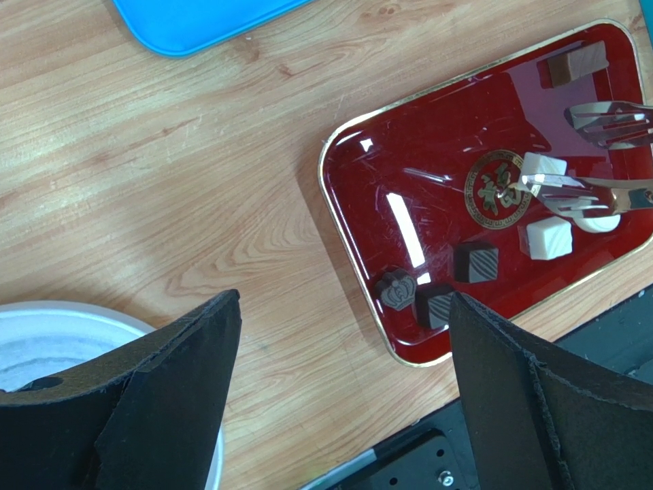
### A gripper sweeps horizontally across the image from the left edge to the right edge. Which does it pass first, the blue lid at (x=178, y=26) or the white cube at (x=549, y=232)?
A: the white cube
B: the blue lid
B

### Viewed from the camera, which direction does the white cube at (x=549, y=232) move if it trades places with the blue lid: right or left?
A: right
B: left
B

### If the image is covered over from the top downward, is the white cube at (x=549, y=232) hidden before the blue lid?
A: no
B: yes
A

### If y increases upward from the bottom of the image, is the y of the white cube at (x=549, y=232) minus the y of the blue lid negative or positive?
A: negative
B: positive
A

